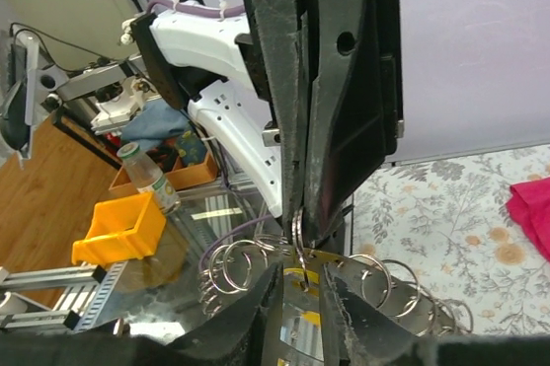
Suppose two grippers wait at opposite side edges of the image. Which one, left or right, has the shorter reach to the bottle @ 147,177?
left
Would the bottle @ 147,177 be on the left or right hand side of a person looking over the camera's shoulder?
left
